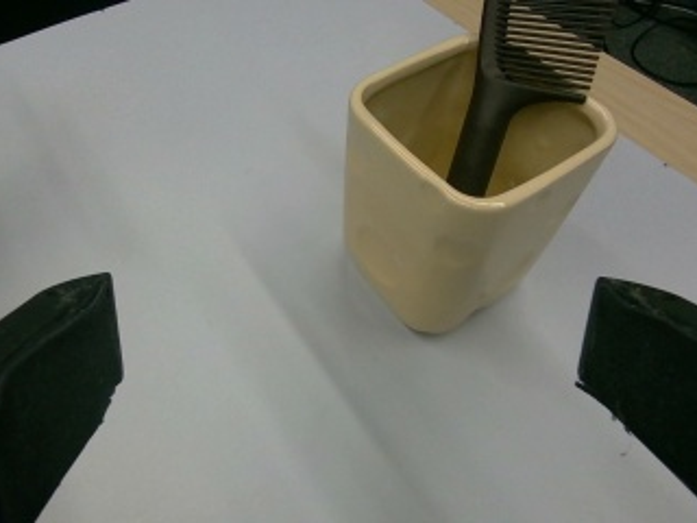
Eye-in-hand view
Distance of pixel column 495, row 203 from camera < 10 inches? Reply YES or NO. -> YES
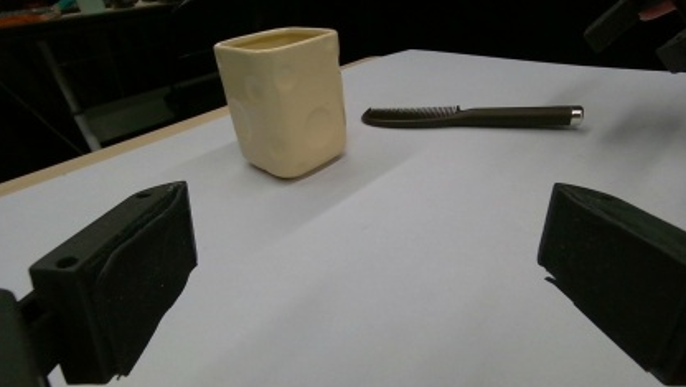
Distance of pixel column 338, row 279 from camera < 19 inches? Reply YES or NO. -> YES
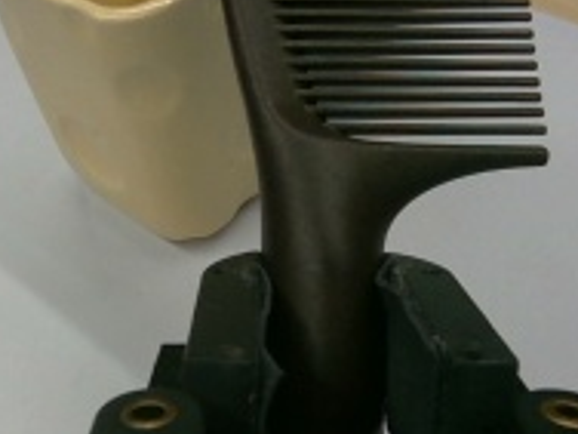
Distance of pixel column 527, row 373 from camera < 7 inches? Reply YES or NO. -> NO
